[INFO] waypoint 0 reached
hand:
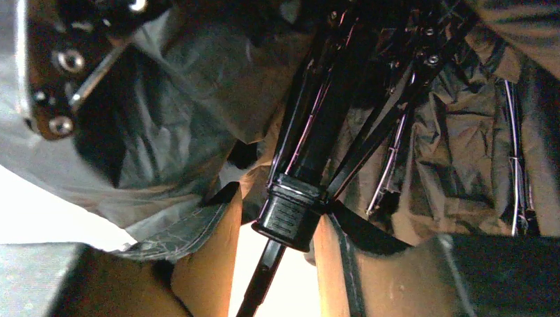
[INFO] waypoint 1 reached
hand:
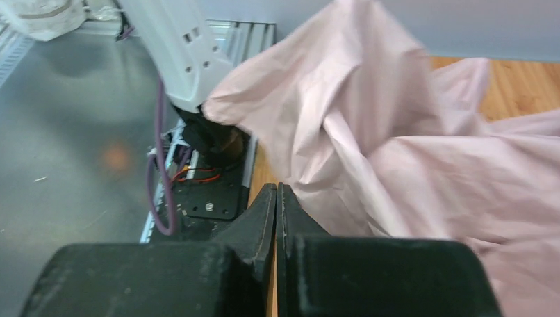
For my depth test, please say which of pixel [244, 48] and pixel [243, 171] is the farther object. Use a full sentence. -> Comparing how far pixel [244, 48] and pixel [243, 171] are from the camera, the farther is pixel [244, 48].
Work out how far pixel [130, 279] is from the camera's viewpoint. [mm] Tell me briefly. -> By my estimate, pixel [130, 279] is 37 mm from the camera.
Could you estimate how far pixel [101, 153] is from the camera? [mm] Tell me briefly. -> From the lens, pixel [101, 153] is about 447 mm away.
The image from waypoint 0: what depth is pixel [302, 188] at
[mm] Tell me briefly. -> Along the camera's viewing axis, pixel [302, 188] is 118 mm out.
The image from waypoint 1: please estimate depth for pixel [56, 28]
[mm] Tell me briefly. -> The camera is separated from pixel [56, 28] by 562 mm.
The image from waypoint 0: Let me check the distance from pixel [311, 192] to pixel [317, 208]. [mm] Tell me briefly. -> The 3D distance between pixel [311, 192] and pixel [317, 208] comes to 7 mm.
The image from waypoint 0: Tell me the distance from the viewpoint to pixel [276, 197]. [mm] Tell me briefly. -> The camera's distance to pixel [276, 197] comes out to 117 mm.
